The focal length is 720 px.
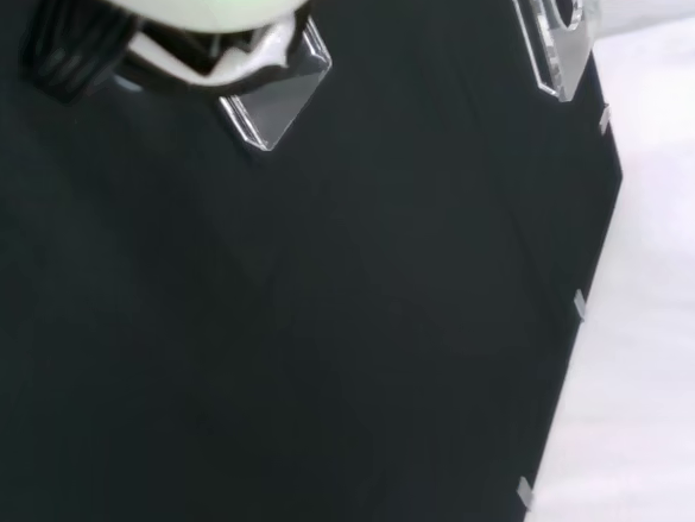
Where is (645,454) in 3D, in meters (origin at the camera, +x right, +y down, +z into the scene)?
(0.314, 0.205, 0.775)

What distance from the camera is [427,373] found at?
0.61 metres

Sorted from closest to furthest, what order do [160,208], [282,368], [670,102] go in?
[160,208] → [282,368] → [670,102]

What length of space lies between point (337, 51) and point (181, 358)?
0.24 metres

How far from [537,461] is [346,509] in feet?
1.20

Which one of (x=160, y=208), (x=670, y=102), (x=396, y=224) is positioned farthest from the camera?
(x=670, y=102)

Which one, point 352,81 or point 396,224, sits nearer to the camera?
point 352,81

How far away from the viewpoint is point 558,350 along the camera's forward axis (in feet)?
2.86

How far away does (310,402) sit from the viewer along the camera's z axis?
0.48m

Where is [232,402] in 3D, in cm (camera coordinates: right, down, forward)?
(-6.7, 8.3, 42.4)

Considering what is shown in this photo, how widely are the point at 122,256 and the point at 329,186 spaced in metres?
0.18

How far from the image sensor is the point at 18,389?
1.041ft

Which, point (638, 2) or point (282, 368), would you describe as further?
point (638, 2)

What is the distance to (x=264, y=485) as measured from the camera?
0.45 meters

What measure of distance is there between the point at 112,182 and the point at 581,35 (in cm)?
23.9

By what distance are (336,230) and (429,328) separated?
0.16 m

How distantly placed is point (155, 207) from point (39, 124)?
0.237 feet

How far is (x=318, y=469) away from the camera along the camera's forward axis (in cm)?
49.2

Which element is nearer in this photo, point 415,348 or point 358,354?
point 358,354

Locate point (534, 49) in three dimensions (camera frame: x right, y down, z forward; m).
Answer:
(0.083, -0.095, 0.329)

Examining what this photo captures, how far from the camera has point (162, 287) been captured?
0.38 metres

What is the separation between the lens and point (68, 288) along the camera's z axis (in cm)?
33.7

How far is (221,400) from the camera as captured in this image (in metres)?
0.42
